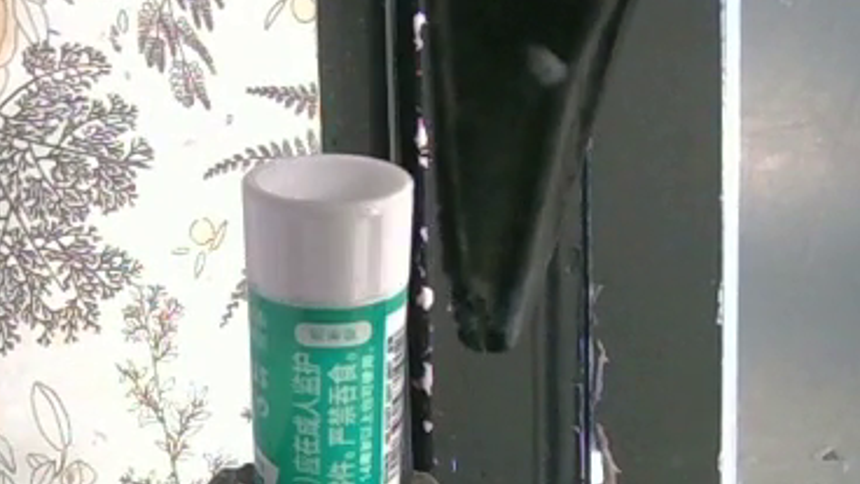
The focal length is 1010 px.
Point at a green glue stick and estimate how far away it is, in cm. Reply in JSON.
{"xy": [326, 223], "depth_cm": 11.0}
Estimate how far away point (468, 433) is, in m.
0.332
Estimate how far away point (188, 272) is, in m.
0.292
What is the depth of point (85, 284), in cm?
28.1
